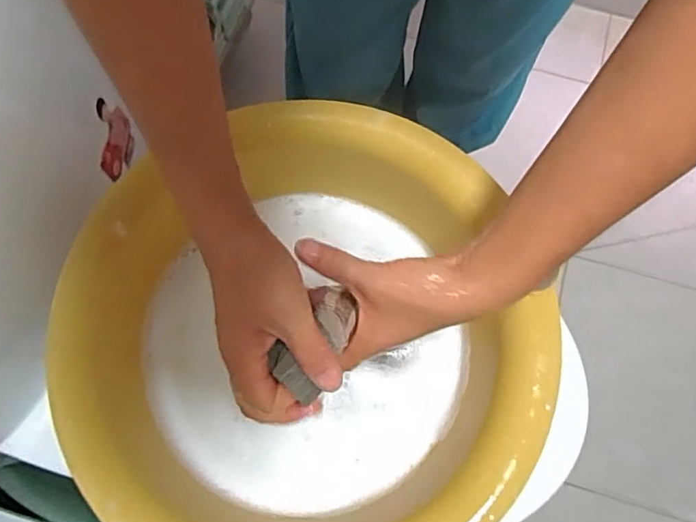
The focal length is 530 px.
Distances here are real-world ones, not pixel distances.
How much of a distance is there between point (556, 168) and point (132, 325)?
34.8 centimetres

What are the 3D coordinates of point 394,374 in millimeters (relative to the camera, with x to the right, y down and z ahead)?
(41, 100, 480)

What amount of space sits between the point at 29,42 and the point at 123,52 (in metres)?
0.29

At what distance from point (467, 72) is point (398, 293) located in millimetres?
400

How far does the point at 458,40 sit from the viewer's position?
23.09 inches

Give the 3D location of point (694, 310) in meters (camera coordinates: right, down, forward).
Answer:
(0.693, 0.096, 1.067)

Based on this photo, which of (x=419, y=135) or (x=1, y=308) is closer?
(x=419, y=135)

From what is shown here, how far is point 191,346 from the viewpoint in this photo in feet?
1.59

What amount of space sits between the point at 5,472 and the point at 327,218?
0.45 meters

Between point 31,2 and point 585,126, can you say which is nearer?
point 585,126

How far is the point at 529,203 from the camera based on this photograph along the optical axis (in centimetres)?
30.4

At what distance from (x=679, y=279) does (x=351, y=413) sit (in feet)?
3.06

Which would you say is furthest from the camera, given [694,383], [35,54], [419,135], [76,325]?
[694,383]

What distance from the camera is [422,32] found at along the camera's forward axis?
652mm

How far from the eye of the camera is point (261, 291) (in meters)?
0.30

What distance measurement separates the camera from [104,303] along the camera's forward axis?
0.40 meters

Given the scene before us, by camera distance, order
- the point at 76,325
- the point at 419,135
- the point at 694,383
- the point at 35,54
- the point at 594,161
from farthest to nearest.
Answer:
the point at 694,383 > the point at 35,54 > the point at 419,135 > the point at 76,325 > the point at 594,161

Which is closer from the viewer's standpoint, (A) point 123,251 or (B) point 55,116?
(A) point 123,251

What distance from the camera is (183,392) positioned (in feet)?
1.54

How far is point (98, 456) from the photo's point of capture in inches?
14.33

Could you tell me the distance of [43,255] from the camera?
0.54 metres

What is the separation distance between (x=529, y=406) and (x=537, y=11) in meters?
0.39

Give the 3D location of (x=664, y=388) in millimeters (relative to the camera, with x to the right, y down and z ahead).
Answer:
(618, 247, 1052)
